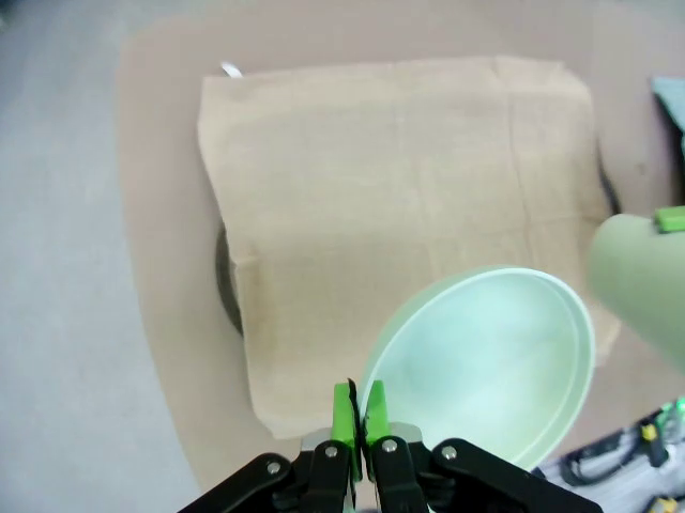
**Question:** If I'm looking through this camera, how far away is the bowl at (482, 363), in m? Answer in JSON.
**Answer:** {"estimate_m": 0.172}

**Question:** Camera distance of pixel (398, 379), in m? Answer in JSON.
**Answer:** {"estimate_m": 0.169}

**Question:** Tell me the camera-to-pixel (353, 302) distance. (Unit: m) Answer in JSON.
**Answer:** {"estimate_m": 0.388}

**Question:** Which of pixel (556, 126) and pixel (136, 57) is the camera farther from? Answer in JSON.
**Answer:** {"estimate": "pixel (556, 126)"}

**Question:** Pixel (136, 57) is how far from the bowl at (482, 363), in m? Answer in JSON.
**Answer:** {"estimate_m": 0.434}

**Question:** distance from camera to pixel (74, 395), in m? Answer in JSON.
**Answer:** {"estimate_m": 0.872}

